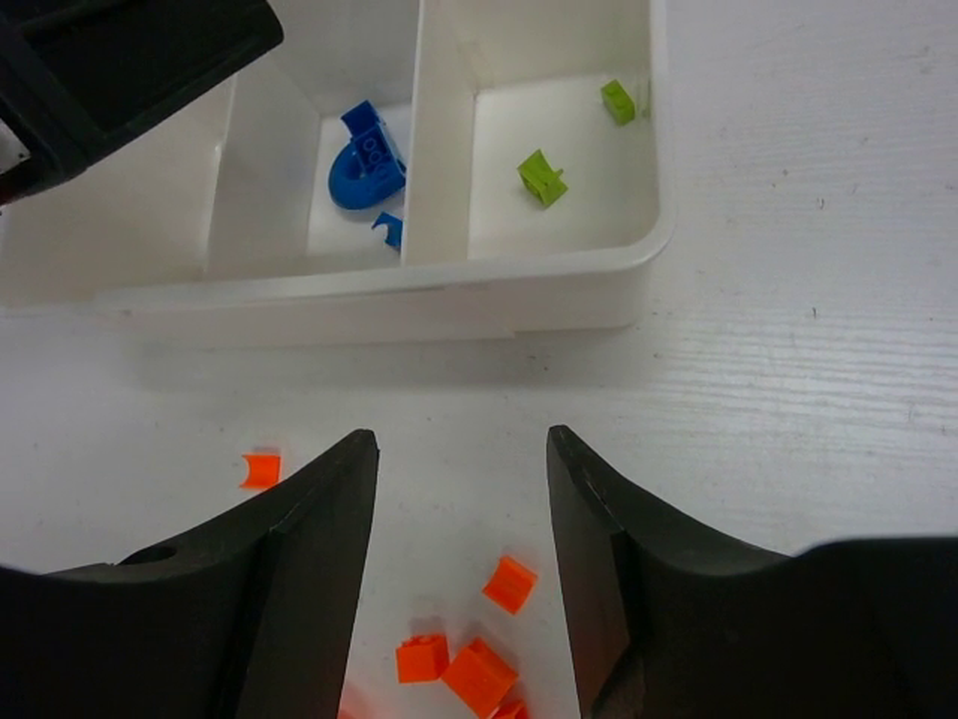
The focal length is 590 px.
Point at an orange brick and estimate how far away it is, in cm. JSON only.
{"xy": [424, 655], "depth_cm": 22.9}
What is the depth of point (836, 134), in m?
0.23
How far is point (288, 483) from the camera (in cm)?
10.6
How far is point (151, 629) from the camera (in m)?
0.05
